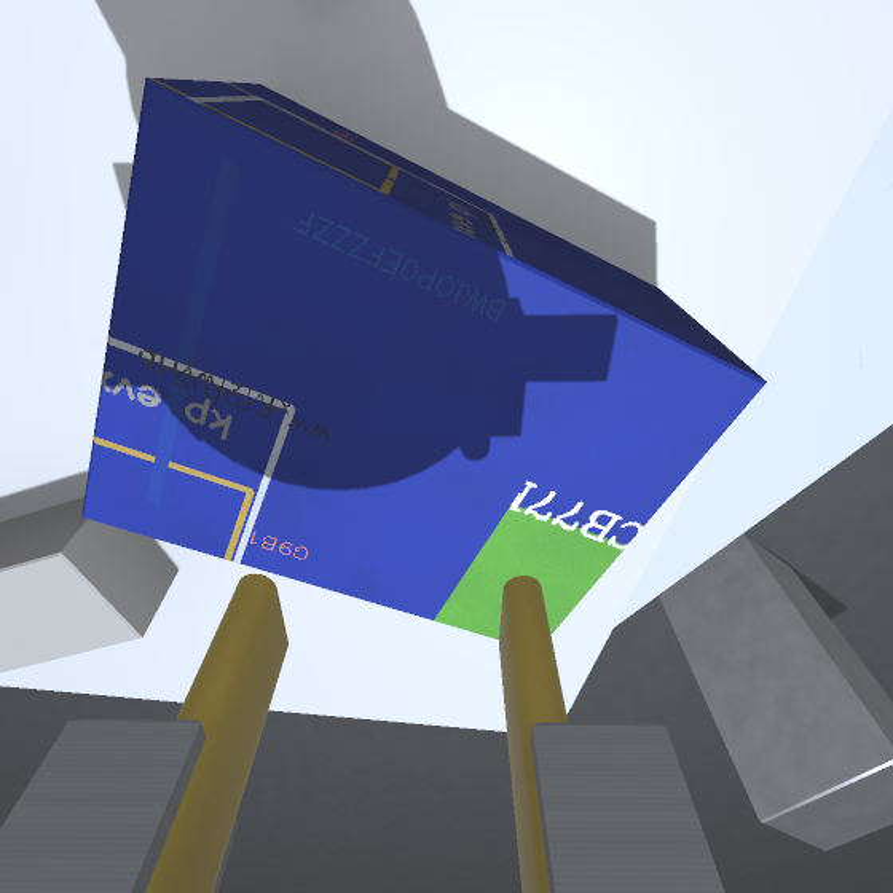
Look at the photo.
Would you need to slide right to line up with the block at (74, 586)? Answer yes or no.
no
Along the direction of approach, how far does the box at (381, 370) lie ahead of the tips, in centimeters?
4.5 cm
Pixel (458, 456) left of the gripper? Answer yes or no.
no
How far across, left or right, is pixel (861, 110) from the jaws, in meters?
0.134 m to the right
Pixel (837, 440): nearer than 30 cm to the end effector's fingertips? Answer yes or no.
yes
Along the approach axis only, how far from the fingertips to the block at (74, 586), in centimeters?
8.1 cm
